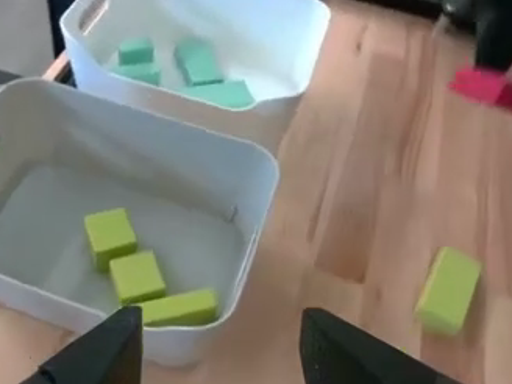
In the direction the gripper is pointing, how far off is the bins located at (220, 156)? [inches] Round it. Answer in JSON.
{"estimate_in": 10}
